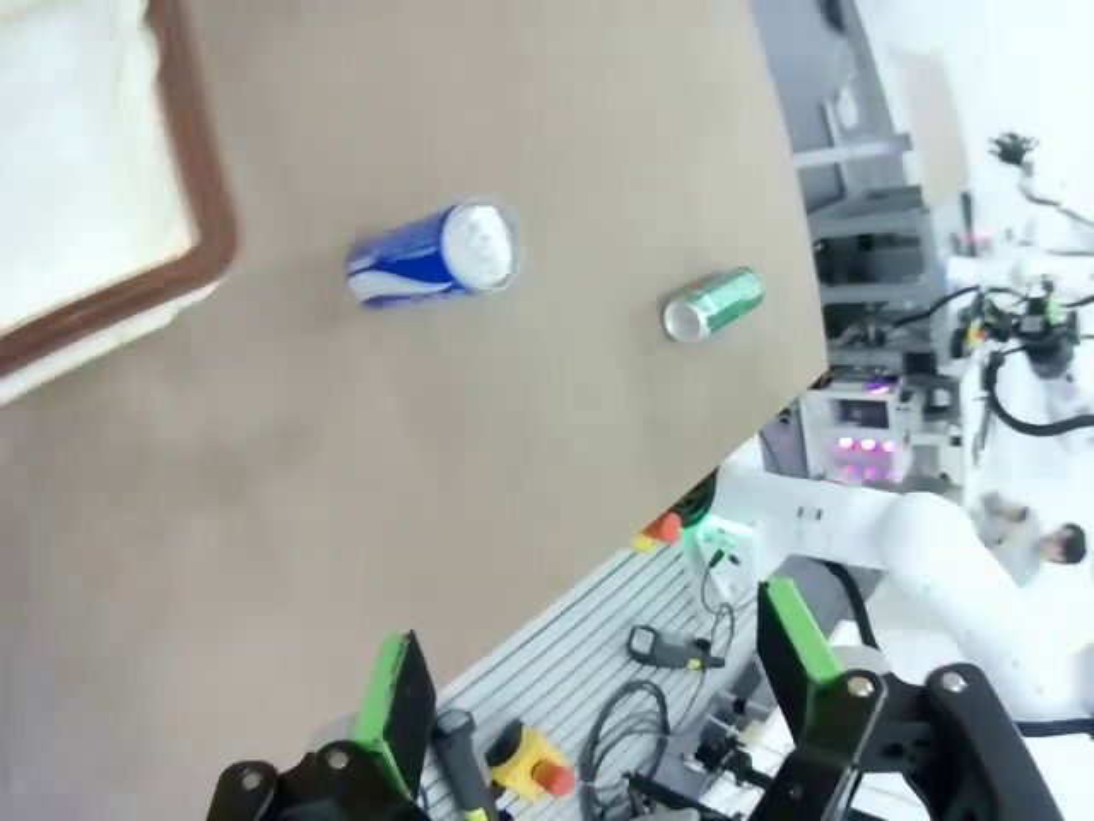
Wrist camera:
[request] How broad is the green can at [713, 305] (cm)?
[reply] It measures about 4.8 cm.
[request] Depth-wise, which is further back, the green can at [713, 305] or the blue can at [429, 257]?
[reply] The green can, it's more distant.
